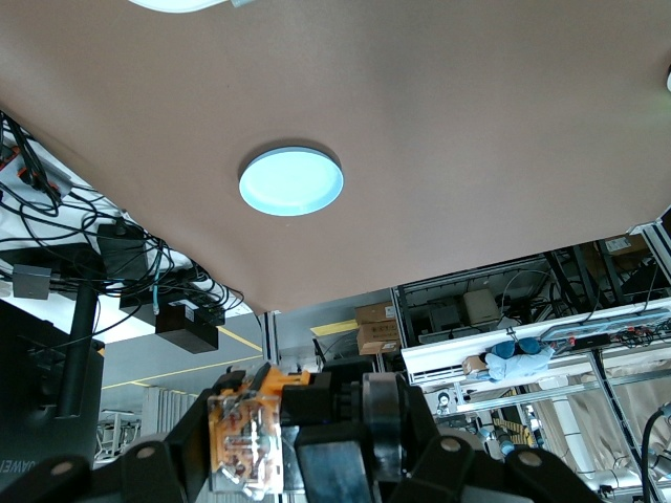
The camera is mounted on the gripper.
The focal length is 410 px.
**Question:** What's the camera depth reading for the spot at pixel (338, 257), in cm?
**Answer:** approximately 105.4 centimetres

**Question:** Work out which of the spot at pixel (394, 259) and the spot at pixel (633, 117) is closer to the camera.
**Answer:** the spot at pixel (633, 117)

**Question:** i need the depth for the spot at pixel (554, 26)
(Unit: cm)
**Answer:** approximately 53.7 centimetres

**Question:** Can you tell how far the spot at pixel (38, 148) is from the camera, in cm?
**Answer:** approximately 60.0 centimetres

**Question:** Can you tell how far the spot at pixel (204, 343) is from the camera, in cm?
**Answer:** approximately 117.5 centimetres

**Question:** What depth does the camera see the spot at pixel (460, 230) at, in cm?
**Answer:** approximately 101.3 centimetres

